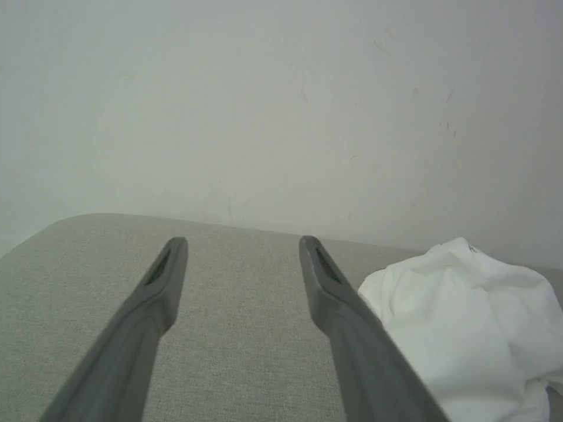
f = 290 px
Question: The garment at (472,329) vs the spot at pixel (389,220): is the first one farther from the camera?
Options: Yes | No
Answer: No

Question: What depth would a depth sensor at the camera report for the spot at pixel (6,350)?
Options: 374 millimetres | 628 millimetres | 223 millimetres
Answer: 223 millimetres

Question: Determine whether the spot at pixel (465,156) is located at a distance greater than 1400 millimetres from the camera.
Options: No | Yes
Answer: No

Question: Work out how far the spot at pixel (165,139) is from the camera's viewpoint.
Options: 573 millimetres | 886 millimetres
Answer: 573 millimetres

